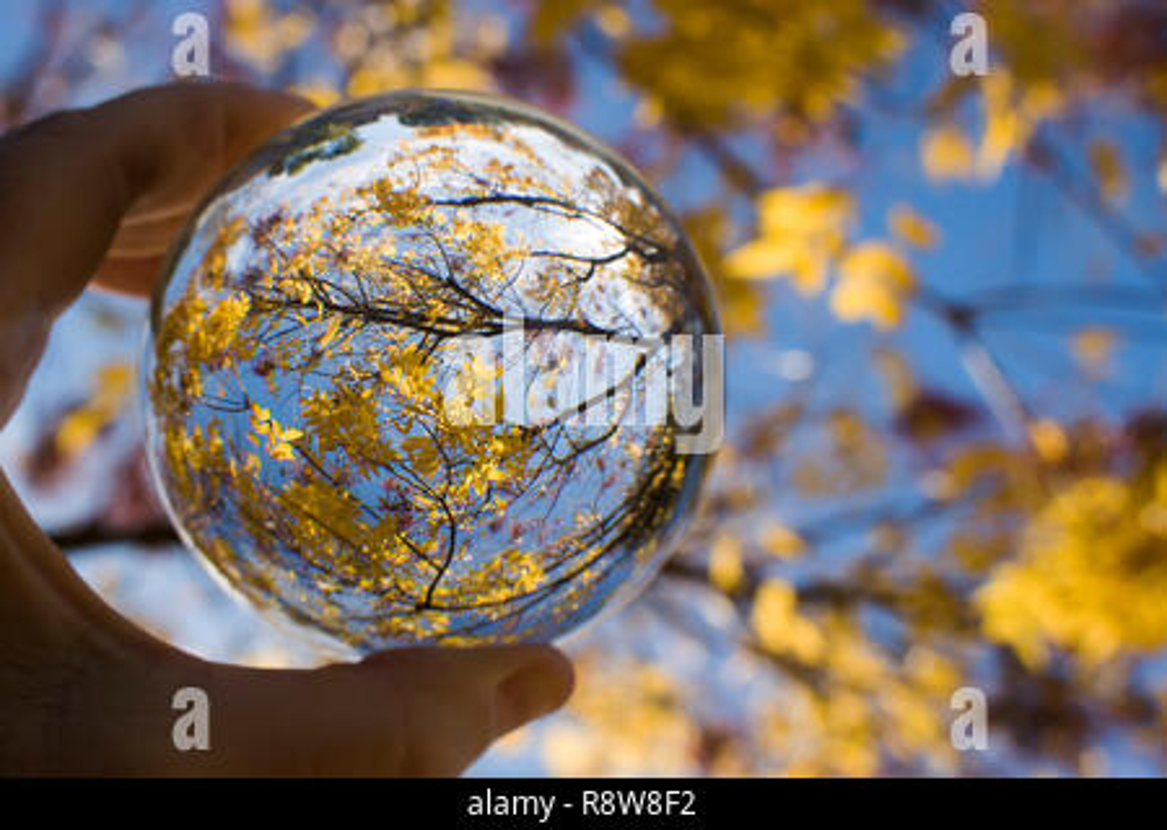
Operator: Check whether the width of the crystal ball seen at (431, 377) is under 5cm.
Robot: No
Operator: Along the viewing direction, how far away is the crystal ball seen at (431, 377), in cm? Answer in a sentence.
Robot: Looking through the camera, the crystal ball seen at (431, 377) is about 14.4cm away.
